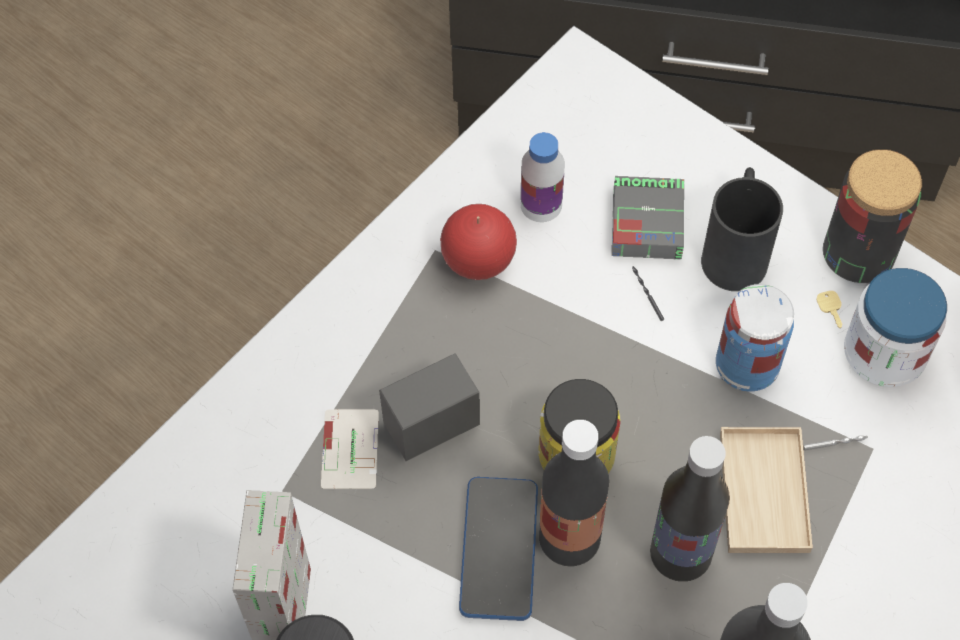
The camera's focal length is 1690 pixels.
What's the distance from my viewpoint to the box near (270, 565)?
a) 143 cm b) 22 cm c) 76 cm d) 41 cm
a
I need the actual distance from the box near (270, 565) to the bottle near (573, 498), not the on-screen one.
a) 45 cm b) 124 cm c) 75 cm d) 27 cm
d
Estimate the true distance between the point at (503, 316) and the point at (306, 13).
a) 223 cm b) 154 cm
b
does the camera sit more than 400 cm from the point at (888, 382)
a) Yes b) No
b
